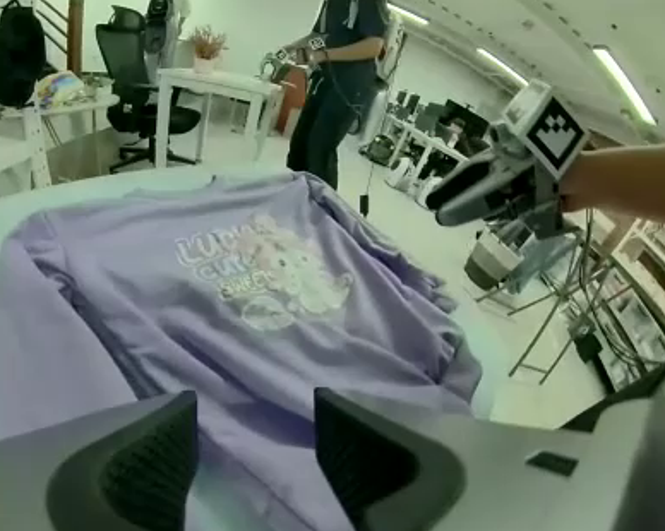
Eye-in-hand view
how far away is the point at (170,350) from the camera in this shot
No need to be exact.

approx. 18 centimeters

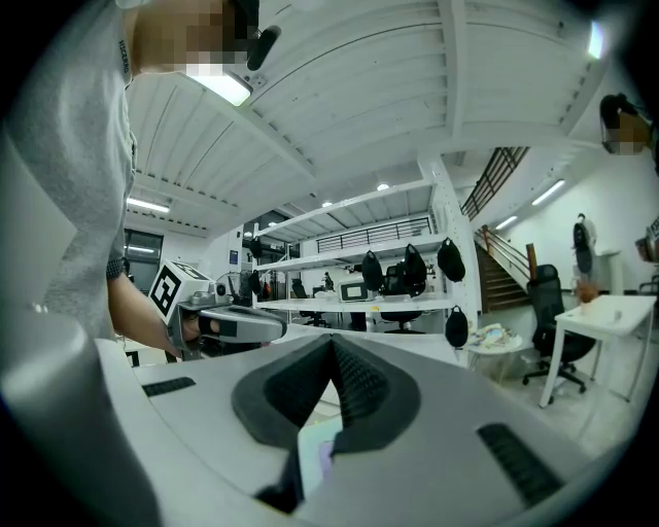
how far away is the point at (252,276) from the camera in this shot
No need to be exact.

approx. 161 centimeters

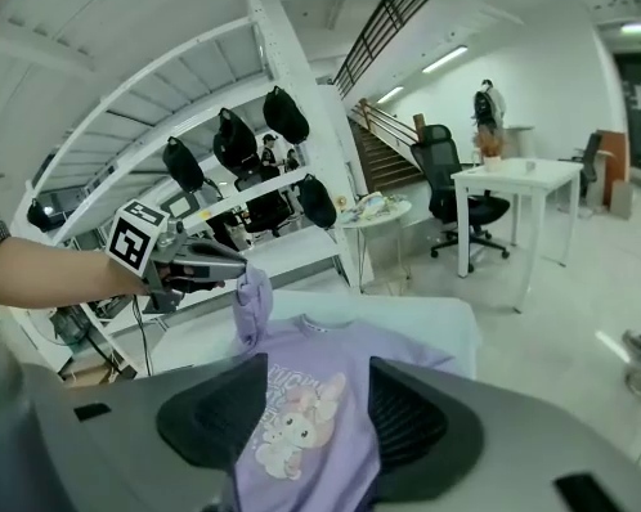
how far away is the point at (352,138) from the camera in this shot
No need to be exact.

approx. 301 centimeters

